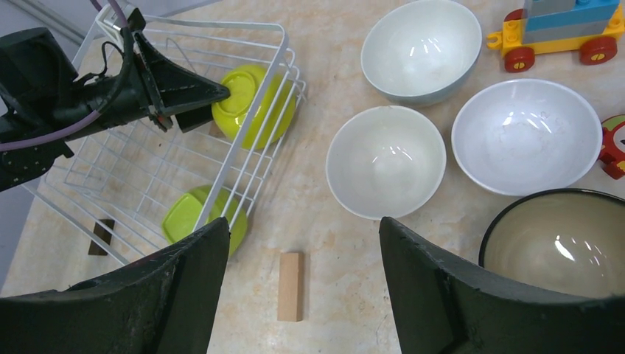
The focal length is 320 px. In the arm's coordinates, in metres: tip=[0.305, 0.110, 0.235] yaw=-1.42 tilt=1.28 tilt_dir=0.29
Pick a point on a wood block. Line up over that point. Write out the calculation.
Wood block: pixel (292, 259)
Where the gripper would land: (393, 268)
Gap right in the picture ≈ -0.113 m
Gap up in the picture ≈ 0.013 m
Picture right, in the arm's axes = (cos(yaw), sin(yaw)) = (cos(-1.42), sin(-1.42)) = (0.150, -0.989)
Picture up, in the arm's axes = (-sin(yaw), cos(yaw)) = (0.989, 0.150)
Move = gap right × picture right + gap up × picture up = -0.113 × (0.150, -0.989) + 0.013 × (0.989, 0.150) = (-0.004, 0.114) m
Target = tip + move = (0.305, 0.110) + (-0.004, 0.114) = (0.301, 0.224) m
Length of the move = √((-0.004)² + 0.114²) = 0.114 m
Lined up already (within 0.02 m)? 0.114 ≥ 0.02, so no
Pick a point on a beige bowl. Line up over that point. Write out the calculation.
Beige bowl: pixel (554, 239)
Where the gripper would land: (393, 268)
Gap right in the picture ≈ 0.148 m
Gap up in the picture ≈ 0.020 m
Picture right, in the arm's axes = (cos(yaw), sin(yaw)) = (cos(-1.42), sin(-1.42)) = (0.150, -0.989)
Picture up, in the arm's axes = (-sin(yaw), cos(yaw)) = (0.989, 0.150)
Move = gap right × picture right + gap up × picture up = 0.148 × (0.150, -0.989) + 0.020 × (0.989, 0.150) = (0.042, -0.143) m
Target = tip + move = (0.305, 0.110) + (0.042, -0.143) = (0.347, -0.033) m
Length of the move = √(0.042² + (-0.143)²) = 0.149 m
Lined up already (within 0.02 m)? 0.149 ≥ 0.02, so no
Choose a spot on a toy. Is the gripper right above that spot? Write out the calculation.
Toy: pixel (541, 25)
Where the gripper would land: (393, 268)
Gap right in the picture ≈ 0.168 m
Gap up in the picture ≈ 0.207 m
Picture right, in the arm's axes = (cos(yaw), sin(yaw)) = (cos(-1.42), sin(-1.42)) = (0.150, -0.989)
Picture up, in the arm's axes = (-sin(yaw), cos(yaw)) = (0.989, 0.150)
Move = gap right × picture right + gap up × picture up = 0.168 × (0.150, -0.989) + 0.207 × (0.989, 0.150) = (0.230, -0.135) m
Target = tip + move = (0.305, 0.110) + (0.230, -0.135) = (0.535, -0.025) m
Length of the move = √(0.230² + (-0.135)²) = 0.267 m
Lined up (within 0.02 m)? 0.267 ≥ 0.02, so no
